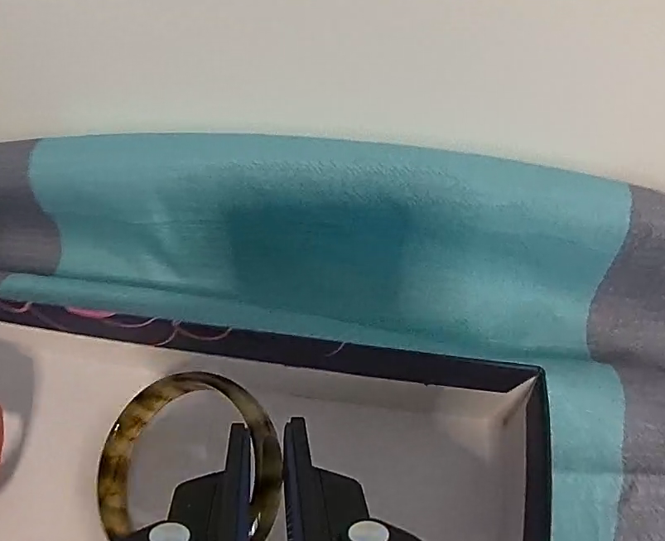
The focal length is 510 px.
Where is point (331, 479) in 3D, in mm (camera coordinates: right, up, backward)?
(1, -38, -89)

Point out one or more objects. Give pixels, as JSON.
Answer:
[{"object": "tortoiseshell bangle", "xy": [126, 446]}]

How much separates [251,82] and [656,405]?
18.7cm

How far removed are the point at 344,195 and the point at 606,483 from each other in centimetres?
13.3

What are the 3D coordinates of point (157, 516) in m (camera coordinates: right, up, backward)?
(-0.051, -0.074, -0.132)

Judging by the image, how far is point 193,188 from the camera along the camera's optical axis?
0.638ft

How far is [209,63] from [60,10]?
0.227 ft

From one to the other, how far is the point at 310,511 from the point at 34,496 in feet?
0.37

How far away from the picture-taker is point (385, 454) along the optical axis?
5.69 inches

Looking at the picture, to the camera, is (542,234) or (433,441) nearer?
(433,441)

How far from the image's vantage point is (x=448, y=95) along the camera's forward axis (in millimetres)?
169

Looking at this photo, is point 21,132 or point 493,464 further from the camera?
point 21,132

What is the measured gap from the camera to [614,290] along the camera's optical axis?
0.18m

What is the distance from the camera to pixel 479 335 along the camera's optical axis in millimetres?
204

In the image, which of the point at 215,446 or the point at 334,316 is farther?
the point at 334,316

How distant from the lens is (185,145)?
19.4cm

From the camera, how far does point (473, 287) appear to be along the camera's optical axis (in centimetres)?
19.4

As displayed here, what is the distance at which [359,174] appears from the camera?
0.18 meters
